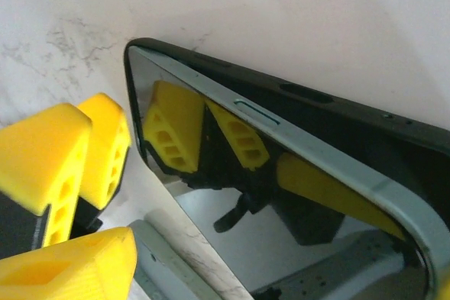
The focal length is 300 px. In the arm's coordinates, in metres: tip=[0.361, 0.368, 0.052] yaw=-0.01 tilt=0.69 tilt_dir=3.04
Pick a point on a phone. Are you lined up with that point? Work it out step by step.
Phone: at (230, 196)
Where the gripper would land if it went straight down: (275, 220)
Gap right in the image ≈ -0.024 m
Gap up in the image ≈ -0.002 m
Image right, in the arm's axes = (cos(yaw), sin(yaw)) = (cos(-0.01), sin(-0.01)) = (1.000, -0.010)
Image up, in the arm's axes = (-sin(yaw), cos(yaw)) = (0.010, 1.000)
Move = gap right × image right + gap up × image up = -0.024 × (1.000, -0.010) + (-0.002) × (0.010, 1.000) = (-0.024, -0.002) m
New position = tip + move = (0.361, 0.368) + (-0.024, -0.002) = (0.337, 0.366) m
Length of the move = √((-0.024)² + (-0.002)²) = 0.024 m
Lined up (within 0.02 m)? 0.024 ≥ 0.02, so no
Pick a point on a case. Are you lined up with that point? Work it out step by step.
Case: at (367, 127)
Where the gripper would land if it went straight down: (275, 220)
Gap right in the image ≈ 0.023 m
Gap up in the image ≈ 0.037 m
Image right, in the arm's axes = (cos(yaw), sin(yaw)) = (cos(-0.01), sin(-0.01)) = (1.000, -0.010)
Image up, in the arm's axes = (-sin(yaw), cos(yaw)) = (0.010, 1.000)
Move = gap right × image right + gap up × image up = 0.023 × (1.000, -0.010) + 0.037 × (0.010, 1.000) = (0.023, 0.037) m
New position = tip + move = (0.361, 0.368) + (0.023, 0.037) = (0.384, 0.405) m
Length of the move = √(0.023² + 0.037²) = 0.044 m
Lined up (within 0.02 m)? 0.044 ≥ 0.02, so no
